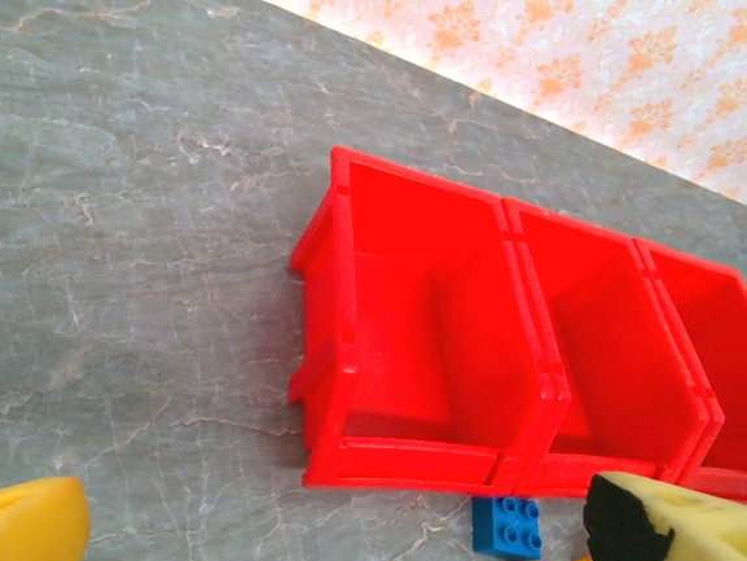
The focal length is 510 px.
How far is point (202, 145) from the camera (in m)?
0.361
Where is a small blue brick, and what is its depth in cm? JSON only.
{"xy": [508, 525], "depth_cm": 28.3}
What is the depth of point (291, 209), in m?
0.363
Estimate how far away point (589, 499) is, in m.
0.091
